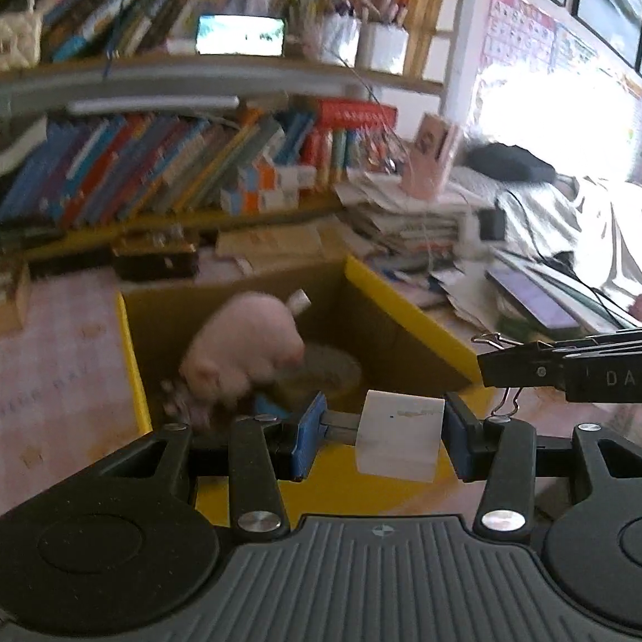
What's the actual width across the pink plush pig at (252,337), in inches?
2.8 in
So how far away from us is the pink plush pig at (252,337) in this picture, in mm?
330 mm
